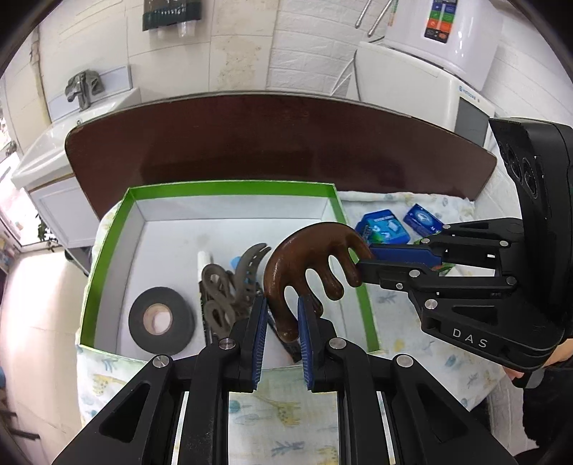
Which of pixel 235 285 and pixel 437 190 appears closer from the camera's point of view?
pixel 235 285

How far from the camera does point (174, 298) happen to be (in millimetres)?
205

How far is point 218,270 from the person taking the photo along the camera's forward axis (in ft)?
0.69

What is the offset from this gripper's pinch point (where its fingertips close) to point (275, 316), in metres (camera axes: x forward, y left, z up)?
(-0.009, 0.005, -0.006)

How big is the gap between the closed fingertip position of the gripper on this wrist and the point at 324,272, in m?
0.03

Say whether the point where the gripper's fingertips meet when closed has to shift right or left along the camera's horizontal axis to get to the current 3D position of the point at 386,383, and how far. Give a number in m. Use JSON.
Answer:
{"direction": "right", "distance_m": 0.038}

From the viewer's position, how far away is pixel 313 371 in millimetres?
70

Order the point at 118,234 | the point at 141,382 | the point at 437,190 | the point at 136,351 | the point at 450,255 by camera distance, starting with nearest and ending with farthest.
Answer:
the point at 141,382
the point at 450,255
the point at 136,351
the point at 118,234
the point at 437,190

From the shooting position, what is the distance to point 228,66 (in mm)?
504

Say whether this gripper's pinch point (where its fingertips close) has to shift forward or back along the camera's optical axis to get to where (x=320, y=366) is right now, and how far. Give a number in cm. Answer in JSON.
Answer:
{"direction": "back", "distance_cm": 5.9}

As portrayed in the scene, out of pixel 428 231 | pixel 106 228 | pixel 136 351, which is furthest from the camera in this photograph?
pixel 428 231

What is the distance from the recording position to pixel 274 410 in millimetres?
168

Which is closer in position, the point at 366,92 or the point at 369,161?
the point at 369,161

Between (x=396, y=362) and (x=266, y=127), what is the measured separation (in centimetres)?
25.2

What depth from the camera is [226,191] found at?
0.843 feet

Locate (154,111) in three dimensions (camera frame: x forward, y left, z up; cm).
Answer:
(18.0, 14.3, 14.6)

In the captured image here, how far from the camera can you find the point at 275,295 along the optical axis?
119 millimetres

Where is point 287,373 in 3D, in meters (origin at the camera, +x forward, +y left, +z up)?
(0.192, -0.003, -0.128)

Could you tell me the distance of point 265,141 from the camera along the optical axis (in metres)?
0.24

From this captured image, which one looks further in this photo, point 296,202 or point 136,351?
point 296,202

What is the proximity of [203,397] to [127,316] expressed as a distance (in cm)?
21.9

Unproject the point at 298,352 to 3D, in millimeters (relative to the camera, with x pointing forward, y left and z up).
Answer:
(197, -13, -106)

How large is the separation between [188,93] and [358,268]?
736mm

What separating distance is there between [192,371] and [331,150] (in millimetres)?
281

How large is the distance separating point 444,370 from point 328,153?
33.1 centimetres

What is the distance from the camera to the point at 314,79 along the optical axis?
1.958 feet

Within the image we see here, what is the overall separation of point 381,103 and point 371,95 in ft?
0.17
